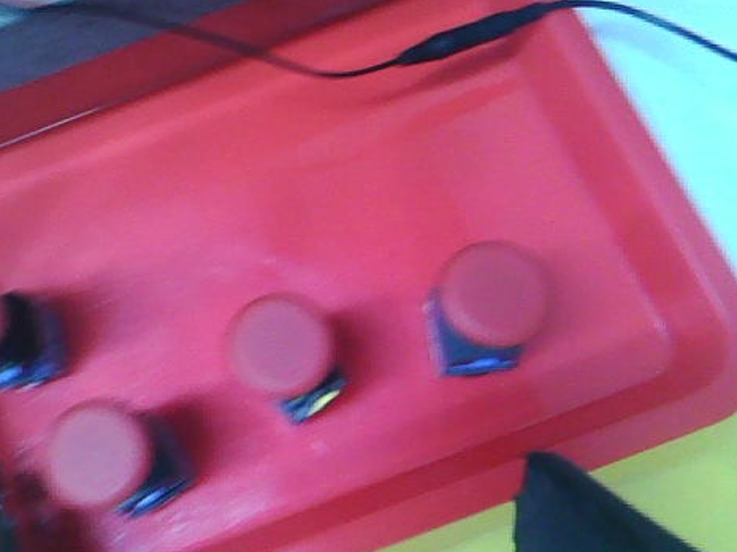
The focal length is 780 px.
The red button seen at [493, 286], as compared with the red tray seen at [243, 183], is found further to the right in the image.
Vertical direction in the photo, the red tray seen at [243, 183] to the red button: down.
